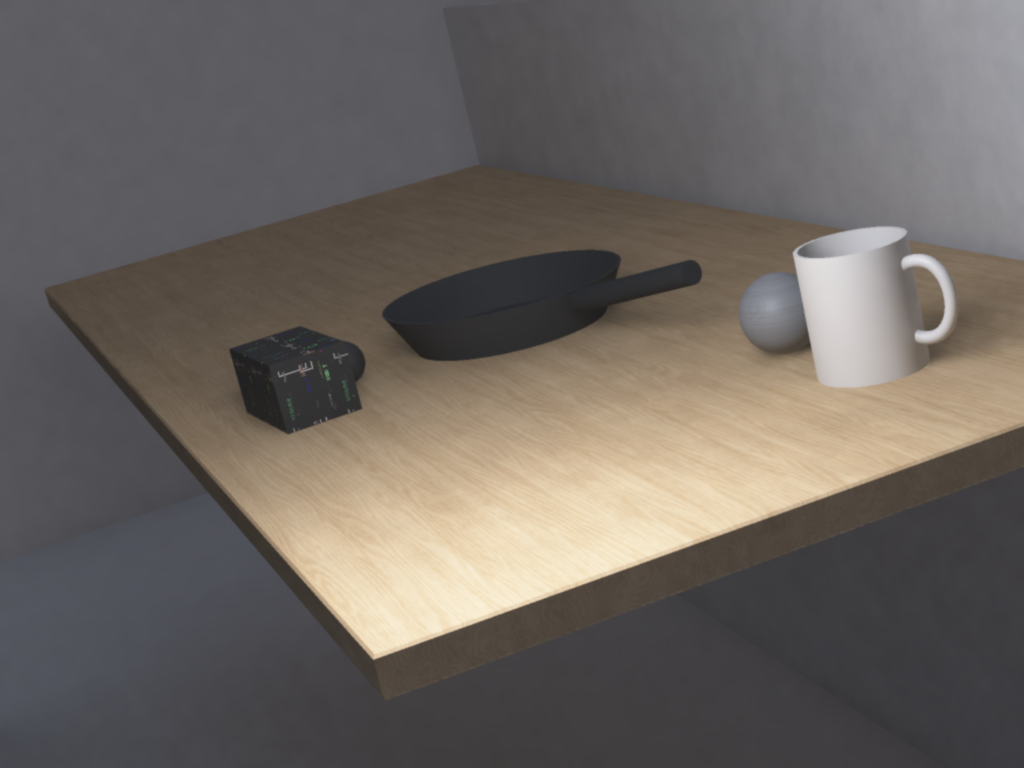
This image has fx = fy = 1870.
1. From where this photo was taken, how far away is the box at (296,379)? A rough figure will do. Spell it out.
Five feet
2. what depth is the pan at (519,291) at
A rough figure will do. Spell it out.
Six feet
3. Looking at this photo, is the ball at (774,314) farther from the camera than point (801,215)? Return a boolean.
False
